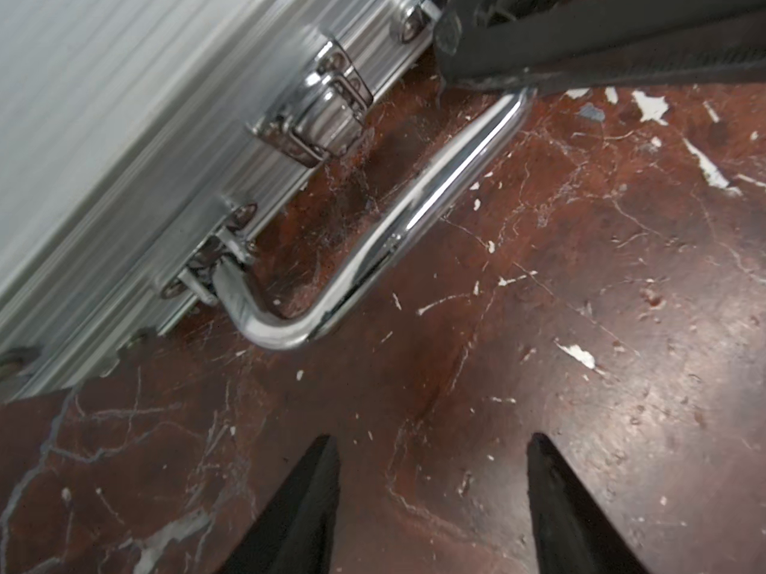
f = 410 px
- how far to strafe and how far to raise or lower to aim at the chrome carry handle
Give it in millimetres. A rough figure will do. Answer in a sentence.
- Centering the claw on the chrome carry handle means moving it 12 millimeters to the right and 59 millimeters up.
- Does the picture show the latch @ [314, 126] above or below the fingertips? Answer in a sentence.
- The latch @ [314, 126] appears above the fingertips in the picture.
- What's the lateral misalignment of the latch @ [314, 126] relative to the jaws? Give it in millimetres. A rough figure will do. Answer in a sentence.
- To line the gripper up with the latch @ [314, 126], it needs to move 30 millimeters to the left.
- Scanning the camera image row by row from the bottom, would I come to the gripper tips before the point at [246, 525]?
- No.
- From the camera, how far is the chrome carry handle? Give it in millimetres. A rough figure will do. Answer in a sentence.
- From the lens, the chrome carry handle is about 103 millimeters away.
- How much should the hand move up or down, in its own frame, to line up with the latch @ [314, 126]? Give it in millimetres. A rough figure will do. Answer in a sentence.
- In the end effector frame, the vertical misalignment between the approach axis and the latch @ [314, 126] is 62 millimeters up.
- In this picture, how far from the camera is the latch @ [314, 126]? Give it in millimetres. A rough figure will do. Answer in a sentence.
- The camera is separated from the latch @ [314, 126] by 107 millimeters.
